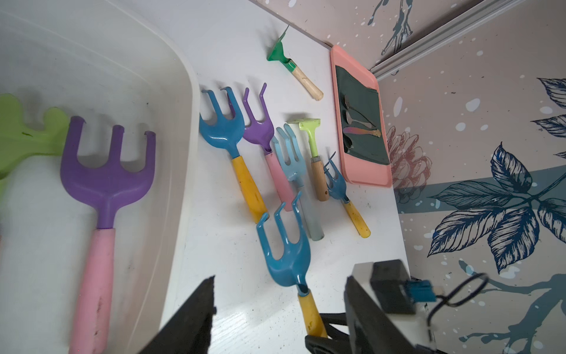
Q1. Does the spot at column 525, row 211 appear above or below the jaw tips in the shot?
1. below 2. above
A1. 2. above

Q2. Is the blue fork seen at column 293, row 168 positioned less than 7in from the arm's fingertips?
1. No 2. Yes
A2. 1. No

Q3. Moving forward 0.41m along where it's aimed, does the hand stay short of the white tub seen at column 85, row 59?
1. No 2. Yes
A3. 1. No

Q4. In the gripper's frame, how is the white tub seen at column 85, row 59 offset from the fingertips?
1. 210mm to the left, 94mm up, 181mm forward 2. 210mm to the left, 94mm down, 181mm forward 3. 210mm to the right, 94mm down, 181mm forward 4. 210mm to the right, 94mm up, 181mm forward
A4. 1. 210mm to the left, 94mm up, 181mm forward

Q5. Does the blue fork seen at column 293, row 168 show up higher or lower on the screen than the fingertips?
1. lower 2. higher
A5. 2. higher

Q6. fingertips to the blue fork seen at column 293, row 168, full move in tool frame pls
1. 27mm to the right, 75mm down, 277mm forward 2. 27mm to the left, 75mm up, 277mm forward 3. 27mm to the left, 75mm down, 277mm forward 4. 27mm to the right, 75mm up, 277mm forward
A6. 1. 27mm to the right, 75mm down, 277mm forward

